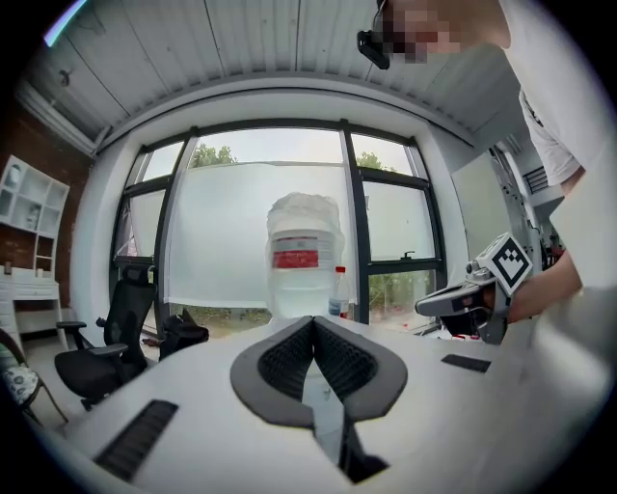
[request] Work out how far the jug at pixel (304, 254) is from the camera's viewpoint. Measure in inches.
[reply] The jug at pixel (304, 254) sits about 17.4 inches away.
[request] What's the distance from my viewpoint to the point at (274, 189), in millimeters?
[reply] It's about 1143 millimeters away.
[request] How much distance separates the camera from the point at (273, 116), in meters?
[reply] It's roughly 1.180 meters from the lens.
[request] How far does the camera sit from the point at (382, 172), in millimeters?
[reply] Roughly 1195 millimeters from the viewpoint.
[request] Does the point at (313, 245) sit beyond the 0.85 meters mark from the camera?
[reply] No.
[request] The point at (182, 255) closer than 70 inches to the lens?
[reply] Yes.
